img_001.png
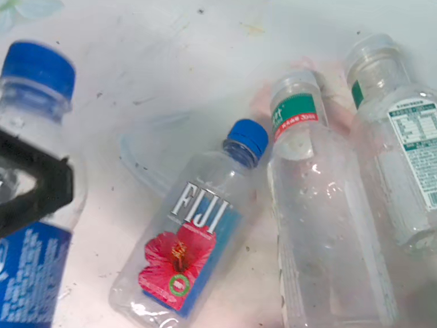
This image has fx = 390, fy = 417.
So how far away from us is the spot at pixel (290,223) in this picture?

The camera is 23.7 cm from the spot at pixel (290,223).

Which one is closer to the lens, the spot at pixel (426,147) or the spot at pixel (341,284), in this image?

The closer one is the spot at pixel (341,284).

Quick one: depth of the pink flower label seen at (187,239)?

25.0 cm, roughly.

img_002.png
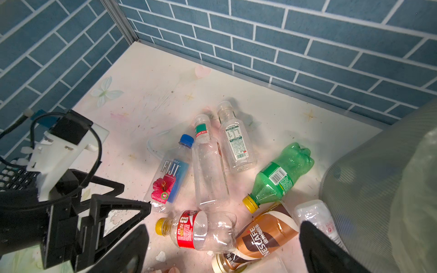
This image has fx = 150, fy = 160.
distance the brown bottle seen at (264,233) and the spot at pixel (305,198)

About 12.9 cm.

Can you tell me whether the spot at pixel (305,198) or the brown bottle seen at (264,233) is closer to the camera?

The brown bottle seen at (264,233) is the nearer one.

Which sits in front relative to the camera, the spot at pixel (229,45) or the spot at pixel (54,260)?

It's the spot at pixel (54,260).

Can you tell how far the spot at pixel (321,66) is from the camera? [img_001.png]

Roughly 38.3 cm.

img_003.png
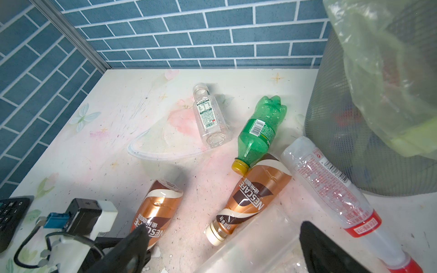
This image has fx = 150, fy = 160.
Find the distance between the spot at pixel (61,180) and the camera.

Roughly 40.4 cm.

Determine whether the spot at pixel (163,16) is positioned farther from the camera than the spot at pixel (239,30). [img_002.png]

yes

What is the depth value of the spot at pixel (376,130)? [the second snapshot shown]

I'd say 36.3 cm.

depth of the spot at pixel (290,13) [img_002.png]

About 29.7 cm from the camera.

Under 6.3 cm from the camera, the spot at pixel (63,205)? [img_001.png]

no

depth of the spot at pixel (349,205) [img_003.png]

Approximately 20.9 cm.

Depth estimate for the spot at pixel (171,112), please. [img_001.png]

37.4 cm or so.

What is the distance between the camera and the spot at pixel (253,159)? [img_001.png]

About 30.3 cm.

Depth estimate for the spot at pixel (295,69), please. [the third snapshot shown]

40.9 cm from the camera.

